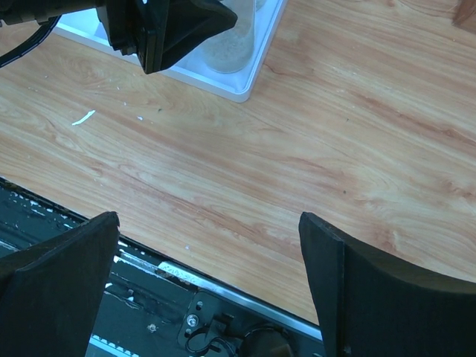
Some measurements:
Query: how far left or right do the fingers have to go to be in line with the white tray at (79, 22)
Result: Left: 0.167 m.
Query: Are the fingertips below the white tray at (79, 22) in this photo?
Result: Yes.
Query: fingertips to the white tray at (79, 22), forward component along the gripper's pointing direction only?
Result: ~0.312 m.
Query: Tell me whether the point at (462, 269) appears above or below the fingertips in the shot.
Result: Below.
